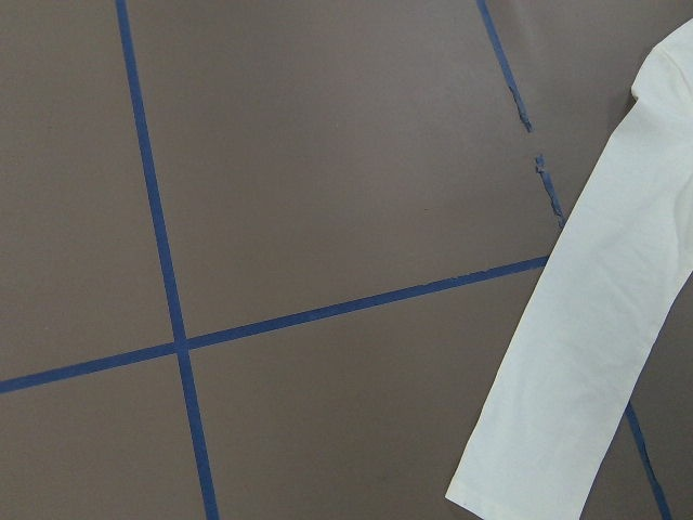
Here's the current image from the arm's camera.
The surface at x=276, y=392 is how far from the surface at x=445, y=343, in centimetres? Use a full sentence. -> The surface at x=276, y=392 lies at a distance from the surface at x=445, y=343 of about 16.5 centimeters.
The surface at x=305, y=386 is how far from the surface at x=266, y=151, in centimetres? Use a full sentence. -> The surface at x=305, y=386 lies at a distance from the surface at x=266, y=151 of about 23.2 centimeters.
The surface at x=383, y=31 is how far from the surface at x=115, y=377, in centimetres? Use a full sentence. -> The surface at x=383, y=31 lies at a distance from the surface at x=115, y=377 of about 44.7 centimeters.
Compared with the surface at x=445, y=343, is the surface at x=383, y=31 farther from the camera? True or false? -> True.
